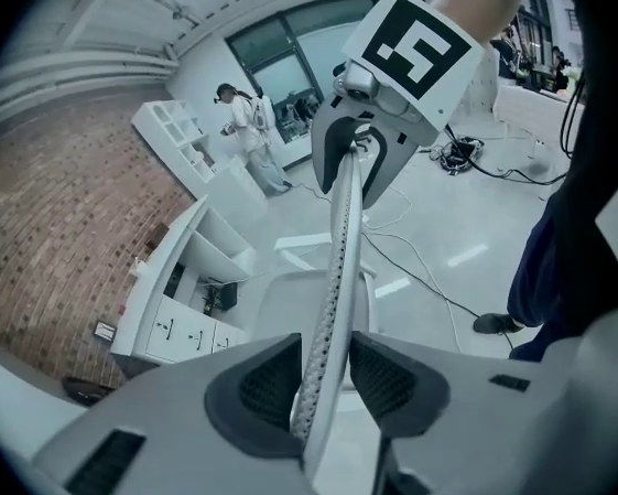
Q: What's the camera depth reading for the spot at pixel column 397, row 120? Roughly is fine. Tell me briefly.
A: Estimated at 11 cm.
Q: quick q: the spot at pixel column 410, row 245 under 62 cm from the cam? (Y/N)
A: N
Q: How far back from the lens is the spot at pixel column 409, row 325? Roughly is fine. Tell me briefly.
A: That's 70 cm.
Q: Can you tell how far the spot at pixel column 408, row 192 is from the camera? Roughly is fine. Tell me briefly.
A: Its depth is about 124 cm.
Q: Is the spot at pixel column 259, row 293 nearer the camera than the spot at pixel column 246, row 206, or is it the reverse? Tell me briefly.
A: The spot at pixel column 259, row 293 is closer.
Q: what is distance of the spot at pixel column 385, row 104 to the camera
Roughly is fine. Tell me briefly.
A: The spot at pixel column 385, row 104 sits about 10 cm away.
Q: What is the Euclidean distance between the spot at pixel column 409, row 325 and the spot at pixel column 385, row 104? Roughly is fine. Tell me briefly.
A: Somewhere around 90 cm.
